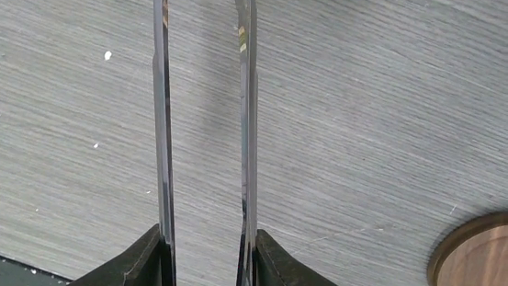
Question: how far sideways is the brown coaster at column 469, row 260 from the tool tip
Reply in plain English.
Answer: Lining my fingers up with the brown coaster takes a sideways move of 18.2 cm to the right.

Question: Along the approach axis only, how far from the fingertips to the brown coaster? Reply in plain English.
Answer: Along where the gripper points, the separation between its tips and the brown coaster is 4.3 cm.

